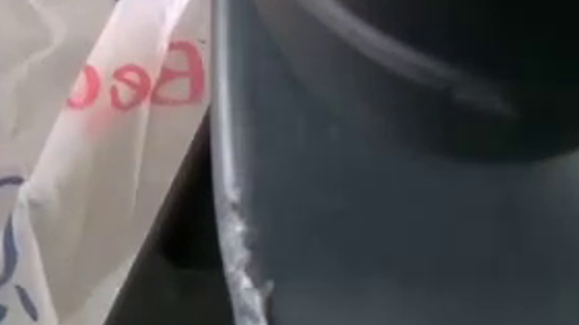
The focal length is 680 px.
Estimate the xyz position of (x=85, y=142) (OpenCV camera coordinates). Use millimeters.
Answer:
(-44, -5, 149)

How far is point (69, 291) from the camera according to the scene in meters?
0.142

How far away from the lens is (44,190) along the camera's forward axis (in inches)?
5.68

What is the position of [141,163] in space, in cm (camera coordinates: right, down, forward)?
(-3.2, 0.0, 15.0)

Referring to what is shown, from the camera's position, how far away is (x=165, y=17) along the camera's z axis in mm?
155

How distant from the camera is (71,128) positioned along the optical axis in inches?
5.83

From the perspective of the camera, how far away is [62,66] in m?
0.150

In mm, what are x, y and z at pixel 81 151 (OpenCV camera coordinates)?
(-45, -3, 148)

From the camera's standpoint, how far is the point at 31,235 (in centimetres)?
14.2

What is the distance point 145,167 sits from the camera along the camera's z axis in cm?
15.0

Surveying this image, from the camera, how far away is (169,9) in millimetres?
155

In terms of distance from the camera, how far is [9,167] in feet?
0.467
